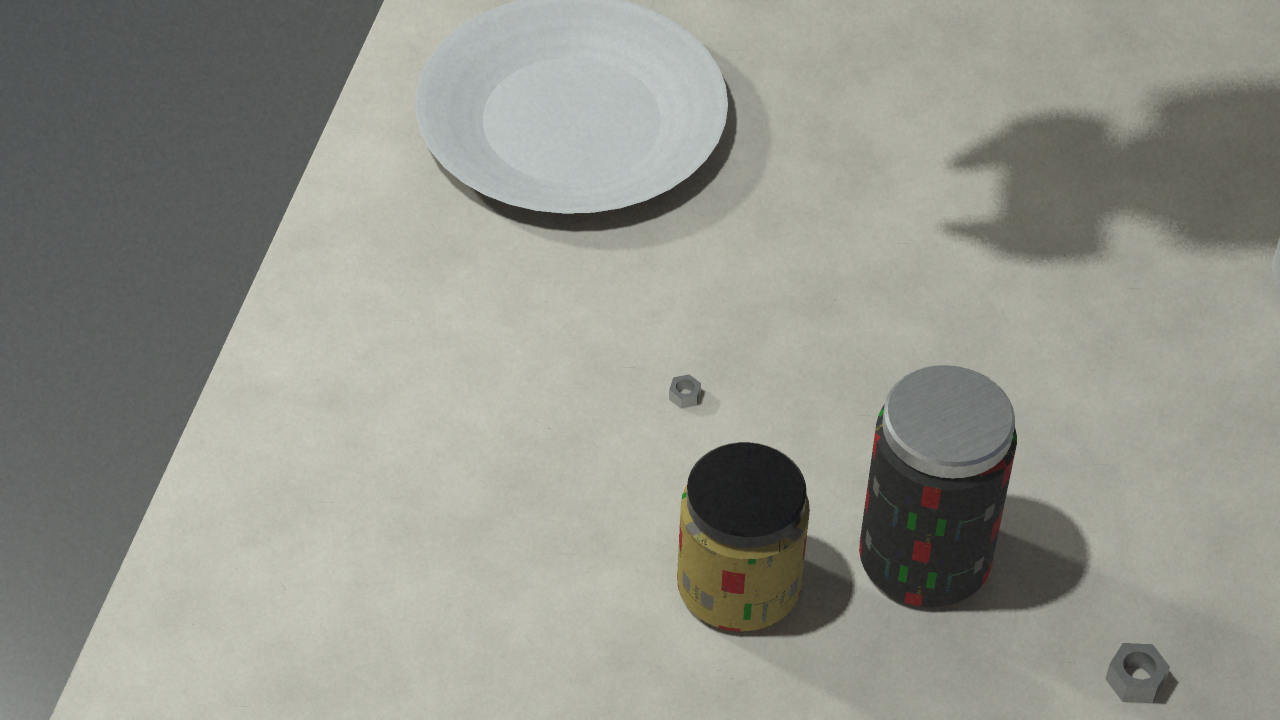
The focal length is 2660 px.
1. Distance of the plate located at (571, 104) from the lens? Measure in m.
1.95
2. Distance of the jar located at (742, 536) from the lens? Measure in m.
1.58
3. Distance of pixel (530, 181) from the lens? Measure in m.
1.89
